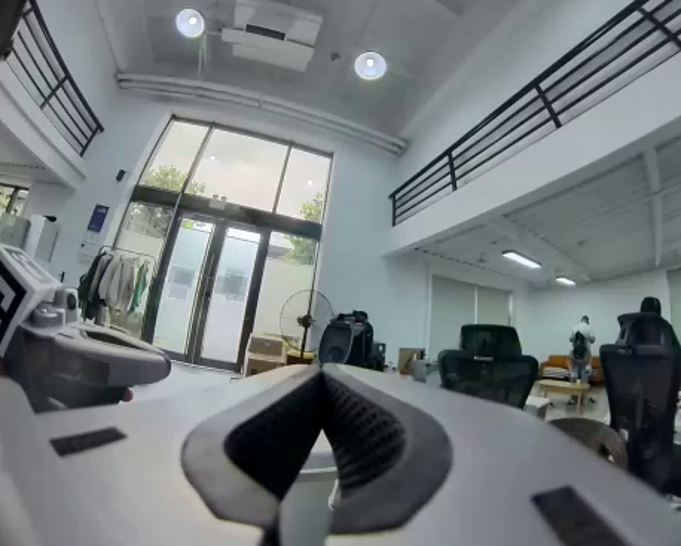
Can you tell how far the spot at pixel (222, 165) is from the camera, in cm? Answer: About 369.1 centimetres.
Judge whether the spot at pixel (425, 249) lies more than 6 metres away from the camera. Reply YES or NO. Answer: NO.
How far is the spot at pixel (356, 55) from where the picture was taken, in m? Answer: About 3.171 metres.
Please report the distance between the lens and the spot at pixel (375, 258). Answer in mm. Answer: About 4329 millimetres.
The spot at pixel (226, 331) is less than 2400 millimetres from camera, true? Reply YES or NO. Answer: NO.
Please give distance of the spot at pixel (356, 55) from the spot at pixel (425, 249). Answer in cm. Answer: About 413.5 centimetres.
